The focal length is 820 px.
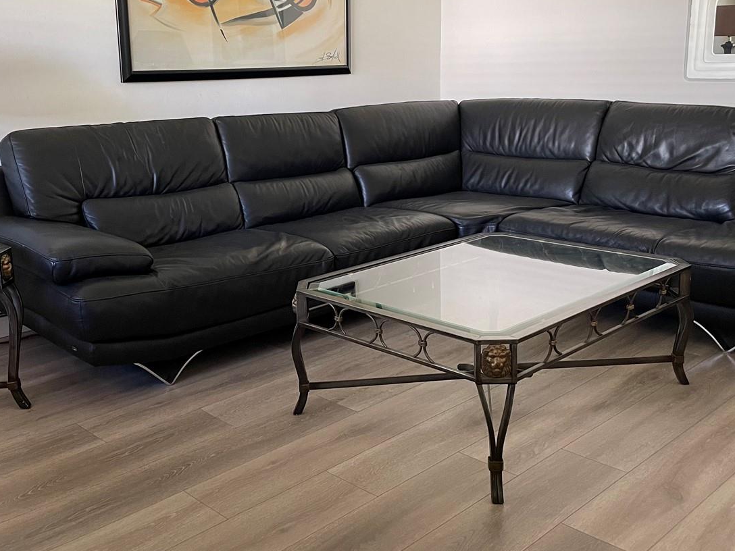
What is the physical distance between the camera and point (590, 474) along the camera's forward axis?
7.49 ft

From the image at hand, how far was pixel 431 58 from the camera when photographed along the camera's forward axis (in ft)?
16.3

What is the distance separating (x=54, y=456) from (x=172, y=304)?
2.11ft

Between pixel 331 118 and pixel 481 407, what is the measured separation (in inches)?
76.2

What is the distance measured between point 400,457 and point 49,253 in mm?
1296

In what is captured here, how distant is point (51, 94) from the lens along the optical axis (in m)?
3.34

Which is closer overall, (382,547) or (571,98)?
(382,547)

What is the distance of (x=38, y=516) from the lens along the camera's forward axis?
6.68 ft

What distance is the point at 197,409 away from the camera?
105 inches

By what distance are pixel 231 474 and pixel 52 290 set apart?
960mm

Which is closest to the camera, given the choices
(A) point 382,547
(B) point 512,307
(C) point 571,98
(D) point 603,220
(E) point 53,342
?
(A) point 382,547

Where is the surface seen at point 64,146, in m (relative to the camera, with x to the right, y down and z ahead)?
(-1.20, -0.51, 3.14)

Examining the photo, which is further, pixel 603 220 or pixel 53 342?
pixel 603 220

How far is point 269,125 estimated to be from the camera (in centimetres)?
381

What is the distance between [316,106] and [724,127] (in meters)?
1.98

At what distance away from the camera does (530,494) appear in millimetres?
2179

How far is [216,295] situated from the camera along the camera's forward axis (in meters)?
2.87

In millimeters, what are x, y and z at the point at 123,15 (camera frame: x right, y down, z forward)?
(-1070, -1142, 3460)

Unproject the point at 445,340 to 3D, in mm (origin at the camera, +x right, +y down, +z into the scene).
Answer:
(309, 259, 3319)

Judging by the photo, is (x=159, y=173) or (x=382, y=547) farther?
(x=159, y=173)

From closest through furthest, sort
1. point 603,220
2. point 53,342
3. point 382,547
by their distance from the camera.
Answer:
1. point 382,547
2. point 53,342
3. point 603,220

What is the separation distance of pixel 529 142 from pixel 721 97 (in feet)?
3.01

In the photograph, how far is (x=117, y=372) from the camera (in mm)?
2978
